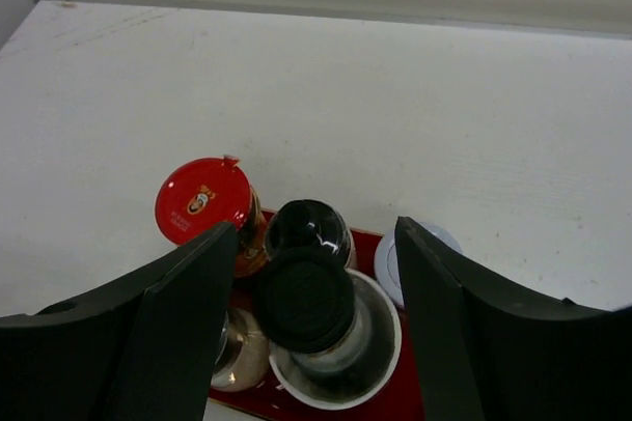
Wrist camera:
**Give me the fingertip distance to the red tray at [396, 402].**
0.243 m

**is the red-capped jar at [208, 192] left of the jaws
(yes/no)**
Yes

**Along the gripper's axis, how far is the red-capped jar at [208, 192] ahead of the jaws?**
0.086 m

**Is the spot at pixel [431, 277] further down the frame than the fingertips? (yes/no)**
Yes

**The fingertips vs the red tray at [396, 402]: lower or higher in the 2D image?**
Higher

